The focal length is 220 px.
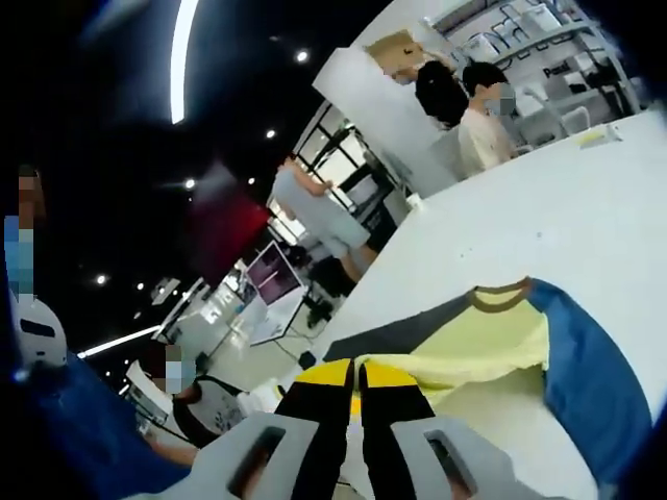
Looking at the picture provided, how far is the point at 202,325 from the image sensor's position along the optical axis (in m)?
4.842

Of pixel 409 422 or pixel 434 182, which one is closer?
pixel 409 422

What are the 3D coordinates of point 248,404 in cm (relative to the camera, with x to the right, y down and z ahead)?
(-14.7, 21.8, 25.9)

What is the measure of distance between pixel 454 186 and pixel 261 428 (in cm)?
118.1

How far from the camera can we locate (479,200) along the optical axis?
68.9 cm

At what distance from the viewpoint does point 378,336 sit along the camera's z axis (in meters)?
0.549

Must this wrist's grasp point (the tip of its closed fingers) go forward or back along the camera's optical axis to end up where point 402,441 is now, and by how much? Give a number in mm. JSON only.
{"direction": "back", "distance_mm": 83}

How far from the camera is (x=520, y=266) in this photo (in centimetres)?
35.8

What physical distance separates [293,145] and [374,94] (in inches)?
99.74

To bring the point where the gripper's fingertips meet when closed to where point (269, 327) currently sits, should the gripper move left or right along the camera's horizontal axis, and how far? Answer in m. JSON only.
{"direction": "left", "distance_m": 0.342}

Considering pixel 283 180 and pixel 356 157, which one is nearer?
pixel 283 180

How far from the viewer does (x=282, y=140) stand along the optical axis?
12.336ft

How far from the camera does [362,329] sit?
0.634m

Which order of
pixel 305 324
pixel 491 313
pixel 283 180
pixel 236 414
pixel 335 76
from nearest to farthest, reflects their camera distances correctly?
pixel 491 313 → pixel 236 414 → pixel 283 180 → pixel 335 76 → pixel 305 324

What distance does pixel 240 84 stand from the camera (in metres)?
1.885

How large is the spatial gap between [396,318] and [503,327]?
0.301 m

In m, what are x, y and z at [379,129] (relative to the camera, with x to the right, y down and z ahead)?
(0.424, -1.637, 2.392)

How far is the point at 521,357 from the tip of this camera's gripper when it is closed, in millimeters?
278

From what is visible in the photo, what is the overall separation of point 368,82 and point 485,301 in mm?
2815

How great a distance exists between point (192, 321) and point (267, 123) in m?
5.135

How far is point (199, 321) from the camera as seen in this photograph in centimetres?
482.2

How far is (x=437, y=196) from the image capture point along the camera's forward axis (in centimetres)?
107.6

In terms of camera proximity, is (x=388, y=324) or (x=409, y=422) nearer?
(x=409, y=422)

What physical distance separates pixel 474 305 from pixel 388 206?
2446 mm

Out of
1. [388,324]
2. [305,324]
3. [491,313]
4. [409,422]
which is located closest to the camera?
[409,422]

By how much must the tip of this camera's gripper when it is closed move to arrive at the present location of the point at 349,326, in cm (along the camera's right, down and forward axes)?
(0.1, 15.9, 57.0)

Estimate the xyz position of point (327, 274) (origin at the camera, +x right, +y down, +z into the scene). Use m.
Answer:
(-0.253, 0.195, 3.098)
